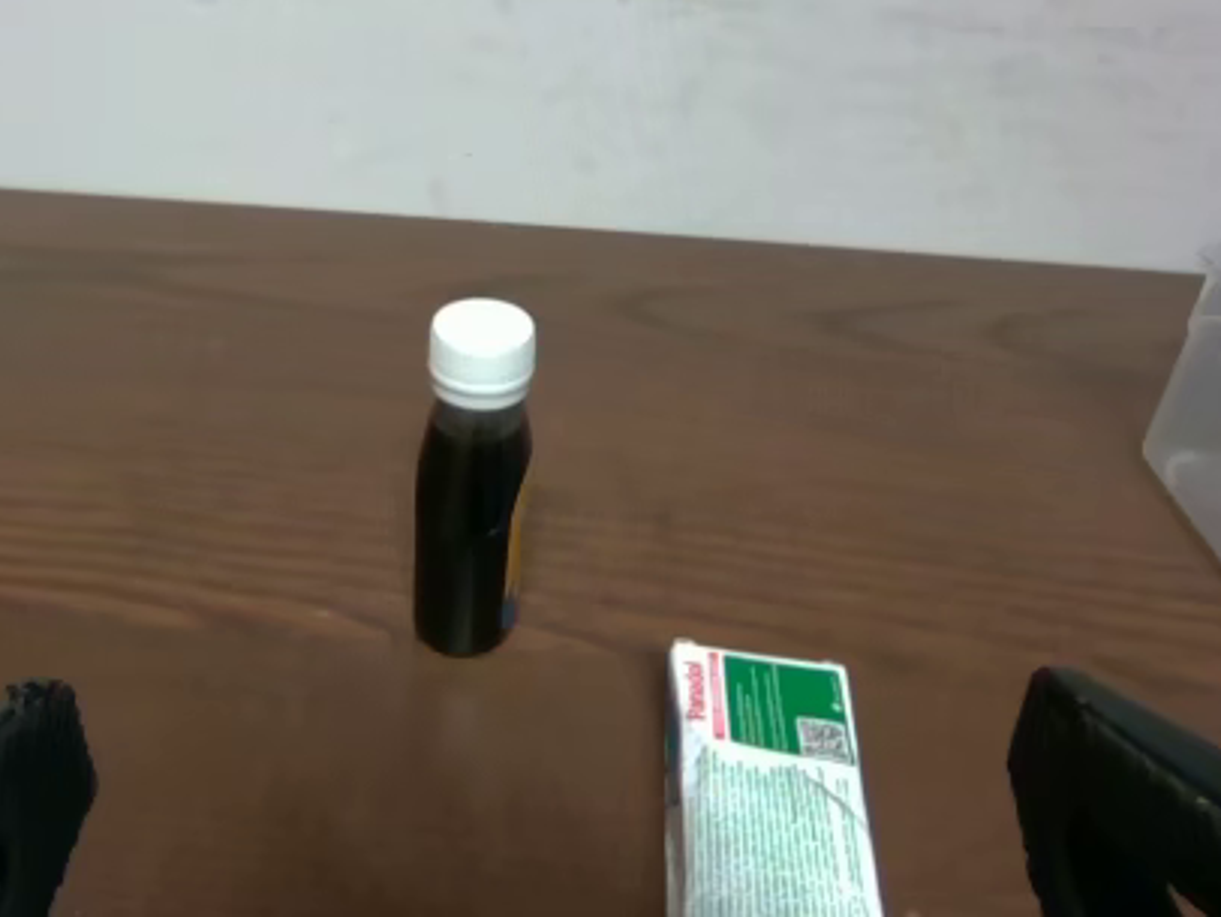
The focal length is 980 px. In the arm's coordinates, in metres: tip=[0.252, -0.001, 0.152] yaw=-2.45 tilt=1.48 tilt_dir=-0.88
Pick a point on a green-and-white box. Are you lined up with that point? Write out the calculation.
Green-and-white box: pixel (768, 774)
Going straight down, the gripper lands: below the image
Offset right in the image ≈ 0.074 m
Offset up in the image ≈ 0.097 m
Image right, in the arm's axes = (cos(yaw), sin(yaw)) = (cos(-2.45), sin(-2.45)) = (-0.770, -0.638)
Image up, in the arm's axes = (-sin(yaw), cos(yaw)) = (0.638, -0.770)
Move = offset right × image right + offset up × image up = 0.074 × (-0.770, -0.638) + 0.097 × (0.638, -0.770) = (0.005, -0.122) m
Goal = tip + move = (0.252, -0.001) + (0.005, -0.122) = (0.257, -0.123) m
Length of the move = √(0.005² + (-0.122)²) = 0.122 m
Lined up (within 0.02 m)? 0.122 ≥ 0.02, so no
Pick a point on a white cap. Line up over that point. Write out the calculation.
White cap: pixel (482, 353)
Going straight down, the gripper lands: below the image
Offset right in the image ≈ -0.007 m
Offset up in the image ≈ 0.168 m
Image right, in the arm's axes = (cos(yaw), sin(yaw)) = (cos(-2.45), sin(-2.45)) = (-0.770, -0.638)
Image up, in the arm's axes = (-sin(yaw), cos(yaw)) = (0.638, -0.770)
Move = offset right × image right + offset up × image up = -0.007 × (-0.770, -0.638) + 0.168 × (0.638, -0.770) = (0.113, -0.125) m
Goal = tip + move = (0.252, -0.001) + (0.113, -0.125) = (0.365, -0.126) m
Length of the move = √(0.113² + (-0.125)²) = 0.169 m
Already lined up (within 0.02 m)? 0.169 ≥ 0.02, so no
